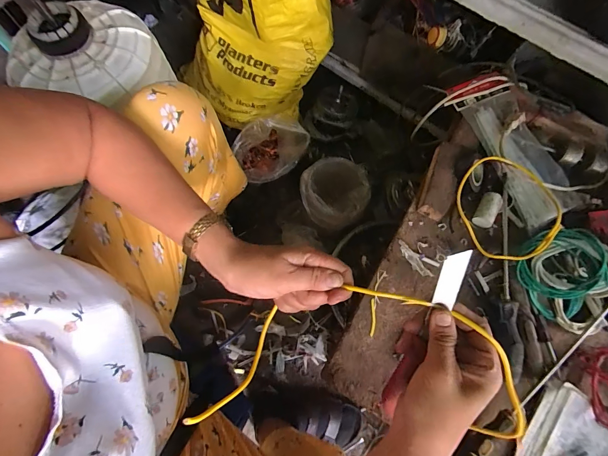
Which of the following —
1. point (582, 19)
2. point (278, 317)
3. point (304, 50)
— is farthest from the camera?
point (278, 317)

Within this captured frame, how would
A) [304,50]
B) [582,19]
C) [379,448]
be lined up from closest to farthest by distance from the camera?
[379,448], [582,19], [304,50]

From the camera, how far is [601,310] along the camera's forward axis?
46.4cm

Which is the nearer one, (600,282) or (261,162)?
(600,282)

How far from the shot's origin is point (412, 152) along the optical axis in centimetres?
92.1

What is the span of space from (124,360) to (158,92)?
30.3 centimetres

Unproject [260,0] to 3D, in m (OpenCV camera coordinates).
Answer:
(-0.076, -0.396, 0.563)

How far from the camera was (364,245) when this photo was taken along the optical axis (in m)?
0.745

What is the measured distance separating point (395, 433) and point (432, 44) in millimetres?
751

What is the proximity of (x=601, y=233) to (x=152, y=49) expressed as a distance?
84.0 centimetres

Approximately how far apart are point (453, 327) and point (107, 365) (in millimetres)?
287

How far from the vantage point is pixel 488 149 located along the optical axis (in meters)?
0.538

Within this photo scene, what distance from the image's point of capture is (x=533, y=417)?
435mm

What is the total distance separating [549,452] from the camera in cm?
42.1

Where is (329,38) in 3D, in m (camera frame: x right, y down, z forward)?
(0.057, -0.422, 0.721)

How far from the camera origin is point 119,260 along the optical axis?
43.9 centimetres

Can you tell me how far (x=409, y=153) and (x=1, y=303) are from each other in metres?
0.910

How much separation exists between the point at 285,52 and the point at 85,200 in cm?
49.9

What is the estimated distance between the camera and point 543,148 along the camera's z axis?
55.2 cm

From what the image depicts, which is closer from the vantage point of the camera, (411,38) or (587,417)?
(587,417)

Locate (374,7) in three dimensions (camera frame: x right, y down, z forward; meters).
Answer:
(0.174, -0.543, 0.795)

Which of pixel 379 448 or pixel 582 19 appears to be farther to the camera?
pixel 582 19

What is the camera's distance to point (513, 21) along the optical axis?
22.63 inches
